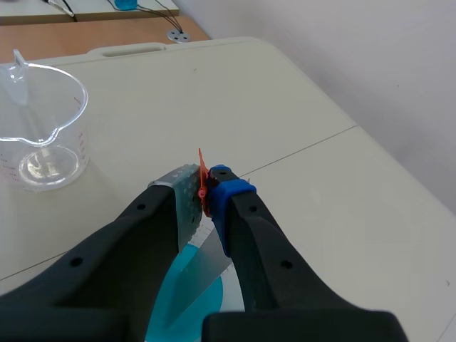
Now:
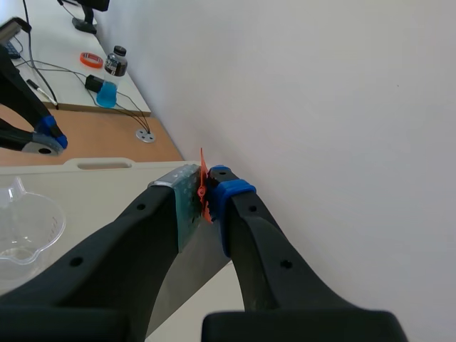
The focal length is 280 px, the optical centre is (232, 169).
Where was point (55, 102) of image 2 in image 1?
[72, 13]
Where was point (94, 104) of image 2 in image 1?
[113, 9]
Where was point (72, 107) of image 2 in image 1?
[91, 17]
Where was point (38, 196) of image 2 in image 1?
[46, 68]
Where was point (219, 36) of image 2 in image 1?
out of view
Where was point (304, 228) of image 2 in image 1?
[394, 101]
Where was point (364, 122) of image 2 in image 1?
out of view
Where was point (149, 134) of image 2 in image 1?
[182, 34]
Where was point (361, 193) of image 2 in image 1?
out of view
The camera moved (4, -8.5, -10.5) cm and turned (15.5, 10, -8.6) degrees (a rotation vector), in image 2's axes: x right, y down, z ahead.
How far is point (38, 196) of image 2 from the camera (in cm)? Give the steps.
Same point in image 1: (46, 68)
Lens distortion: small
Without the rotation = (46, 68) rotated by (-15.5, -10, 8.6) degrees = (-2, 109)
Disparity in y = 109 - 196 = -87 px
Pixels from centre = 109 - 169 = -60 px
Depth = (focal length * move down - pixels from centre * move ahead) / disparity = (280 * (-8.5) - (-60) * (-10.5)) / (-87) = (-2380 - 630) / (-87) = -3010 / (-87) = 34.6 cm
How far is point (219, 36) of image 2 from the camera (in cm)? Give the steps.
Same point in image 1: out of view, so can't triangulate
Depth by eye: about 86.9 cm
